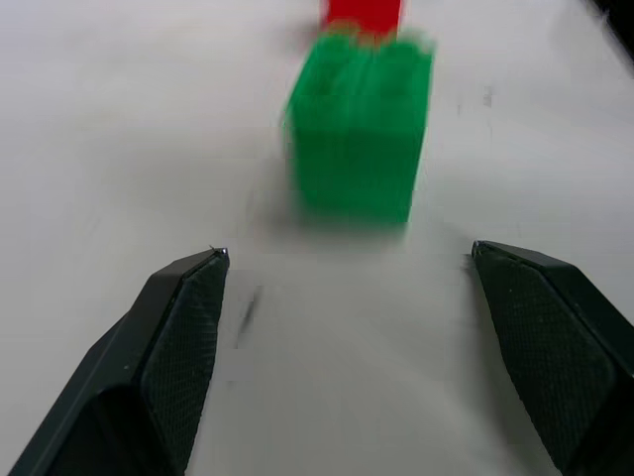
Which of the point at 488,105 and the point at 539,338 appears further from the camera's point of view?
the point at 488,105

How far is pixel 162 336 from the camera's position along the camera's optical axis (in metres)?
0.06

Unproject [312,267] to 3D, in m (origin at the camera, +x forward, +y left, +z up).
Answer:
(0.098, 0.001, -0.007)

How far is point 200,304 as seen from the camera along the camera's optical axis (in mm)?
81

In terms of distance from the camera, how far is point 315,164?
96 mm

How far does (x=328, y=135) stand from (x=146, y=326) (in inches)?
2.16

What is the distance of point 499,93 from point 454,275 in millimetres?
79

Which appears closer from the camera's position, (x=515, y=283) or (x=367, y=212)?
(x=515, y=283)

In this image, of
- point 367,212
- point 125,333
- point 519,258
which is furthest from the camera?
point 367,212

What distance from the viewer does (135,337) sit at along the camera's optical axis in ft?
0.20

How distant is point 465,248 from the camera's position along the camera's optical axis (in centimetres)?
10.0

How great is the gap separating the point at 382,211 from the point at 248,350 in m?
0.05

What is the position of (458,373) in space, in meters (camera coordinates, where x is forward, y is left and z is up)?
(0.081, -0.029, -0.028)

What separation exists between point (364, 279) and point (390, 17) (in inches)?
4.50

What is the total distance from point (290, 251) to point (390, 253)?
0.084ft

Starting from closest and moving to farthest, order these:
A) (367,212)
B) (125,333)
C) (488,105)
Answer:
(125,333) → (367,212) → (488,105)

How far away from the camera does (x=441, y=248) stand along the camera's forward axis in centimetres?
10.0

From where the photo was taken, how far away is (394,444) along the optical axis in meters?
0.07

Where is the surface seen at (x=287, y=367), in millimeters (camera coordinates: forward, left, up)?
(84, 6, -27)

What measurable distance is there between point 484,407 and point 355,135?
6.2 cm

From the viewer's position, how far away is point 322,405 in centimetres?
7.9

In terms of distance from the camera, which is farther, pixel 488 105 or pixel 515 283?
pixel 488 105

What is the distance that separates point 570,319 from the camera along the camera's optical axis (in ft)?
0.21
